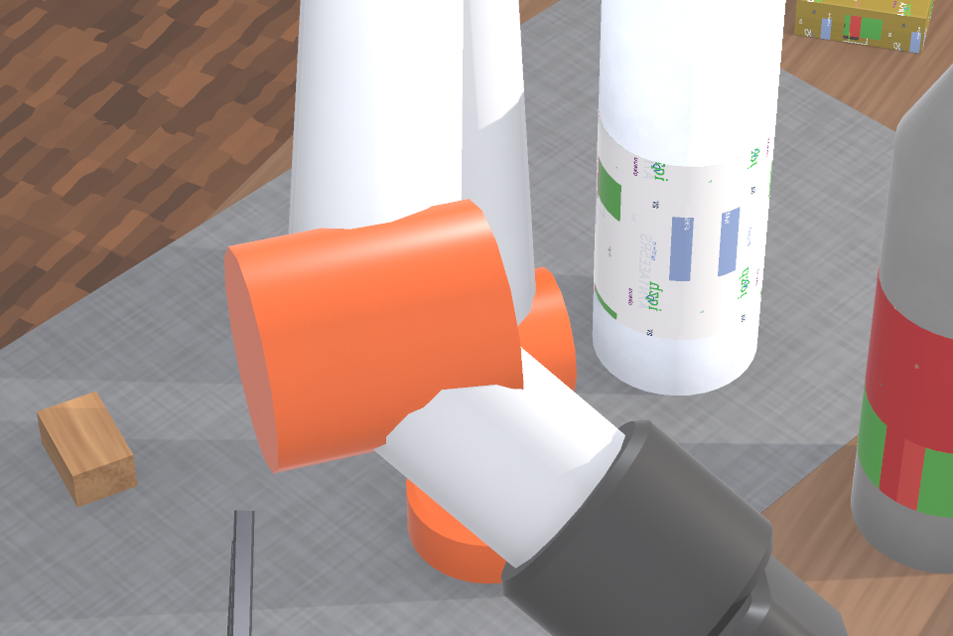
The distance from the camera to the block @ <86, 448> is 1.39 meters.
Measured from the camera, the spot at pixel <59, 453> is 1.39 meters away.
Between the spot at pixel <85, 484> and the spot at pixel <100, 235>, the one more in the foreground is the spot at pixel <85, 484>.
